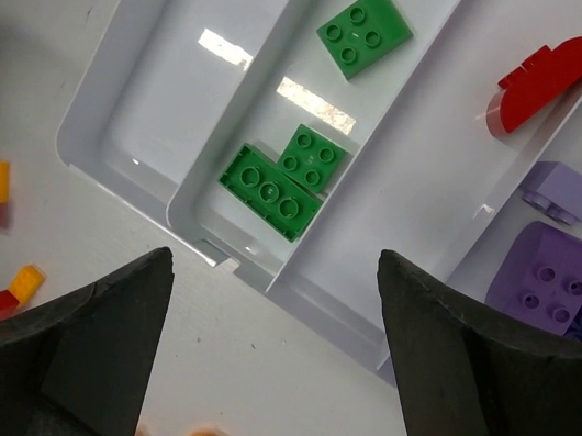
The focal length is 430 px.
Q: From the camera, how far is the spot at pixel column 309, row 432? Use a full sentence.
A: The camera sees the spot at pixel column 309, row 432 at a depth of 30.9 centimetres.
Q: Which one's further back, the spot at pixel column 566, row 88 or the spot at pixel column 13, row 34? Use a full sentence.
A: Between the spot at pixel column 566, row 88 and the spot at pixel column 13, row 34, the object deeper in the scene is the spot at pixel column 13, row 34.
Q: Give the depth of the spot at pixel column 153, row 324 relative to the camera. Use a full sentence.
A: From where the picture was taken, the spot at pixel column 153, row 324 is about 13.1 centimetres away.
